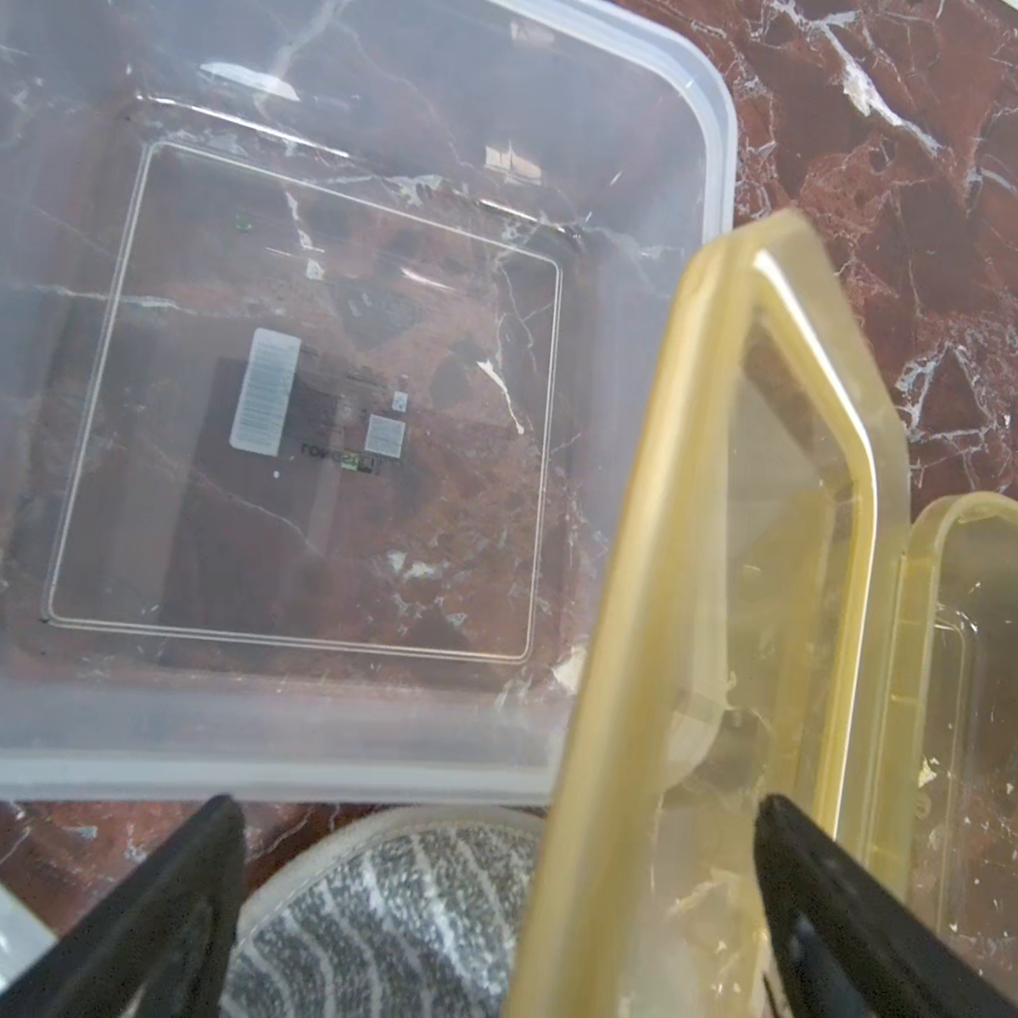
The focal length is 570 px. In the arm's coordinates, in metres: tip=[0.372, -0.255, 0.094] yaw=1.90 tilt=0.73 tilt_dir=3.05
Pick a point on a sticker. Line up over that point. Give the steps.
Sticker: pixel (272, 362)
Where the gripper would land: (503, 828)
Offset right in the image ≈ -0.045 m
Offset up in the image ≈ 0.104 m
Image right, in the arm's axes = (cos(yaw), sin(yaw)) = (cos(1.90), sin(1.90)) = (-0.323, 0.946)
Image up, in the arm's axes = (-sin(yaw), cos(yaw)) = (-0.946, -0.323)
Move = offset right × image right + offset up × image up = -0.045 × (-0.323, 0.946) + 0.104 × (-0.946, -0.323) = (-0.084, -0.076) m
Target = tip + move = (0.372, -0.255) + (-0.084, -0.076) = (0.288, -0.331) m
Distance to move = √((-0.084)² + (-0.076)²) = 0.113 m
Already lined up (within 0.02 m)? 0.113 ≥ 0.02, so no
